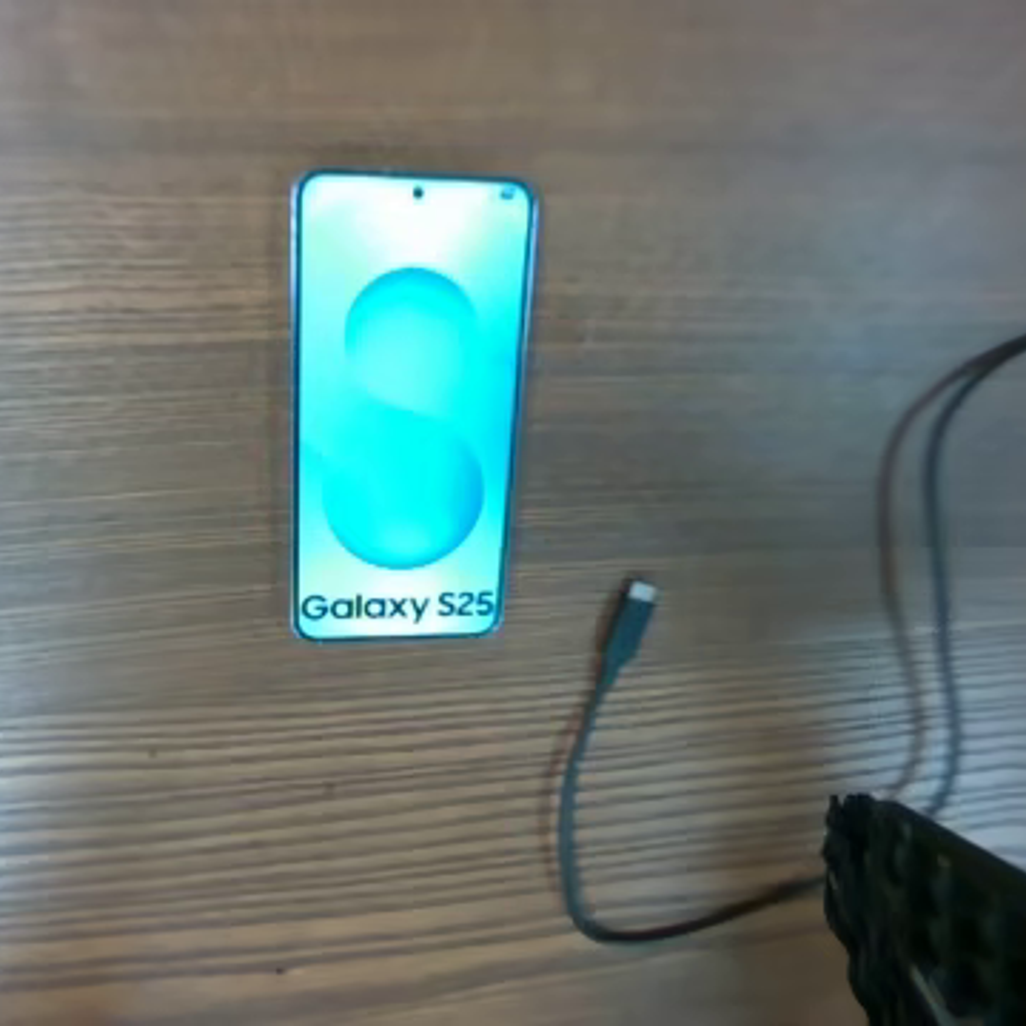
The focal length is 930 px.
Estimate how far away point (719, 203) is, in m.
0.291
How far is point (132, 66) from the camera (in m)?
0.250
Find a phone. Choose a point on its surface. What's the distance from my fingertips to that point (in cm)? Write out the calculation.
Where the fingertips would meet: pixel (406, 842), depth ≈ 9.5 cm
Phone: pixel (408, 240), depth ≈ 26.9 cm
Forward = object depth - fingertip depth = 26.9 - 9.5 = 17.4 cm
Right of the fingertips ≈ -0.1 cm
Down from the fingertips ≈ -11.4 cm
Total distance = √(forward² + right² + down²) = √(17.4² + (-0.1)² + (-11.4)²) = 20.8 cm
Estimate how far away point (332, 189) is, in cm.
26.1
